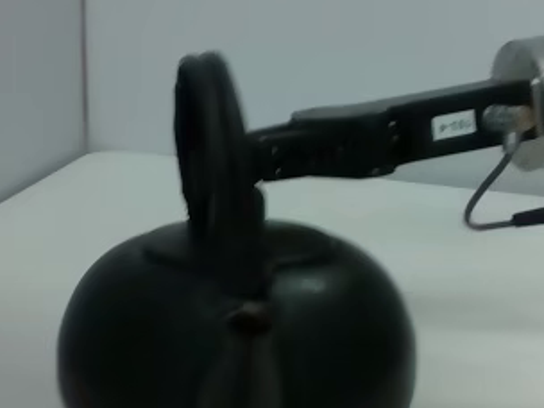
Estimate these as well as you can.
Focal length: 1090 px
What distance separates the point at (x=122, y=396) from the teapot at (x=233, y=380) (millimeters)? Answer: Just about 41 mm.
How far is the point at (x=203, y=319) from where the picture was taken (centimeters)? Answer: It's about 35.5 cm away.
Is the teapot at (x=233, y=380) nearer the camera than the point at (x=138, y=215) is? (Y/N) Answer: Y.
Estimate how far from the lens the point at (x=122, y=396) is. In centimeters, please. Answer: Maybe 36.2 cm.
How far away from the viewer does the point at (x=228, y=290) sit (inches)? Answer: The camera is 14.1 in from the point at (x=228, y=290).
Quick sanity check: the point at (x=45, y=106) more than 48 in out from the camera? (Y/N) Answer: N.
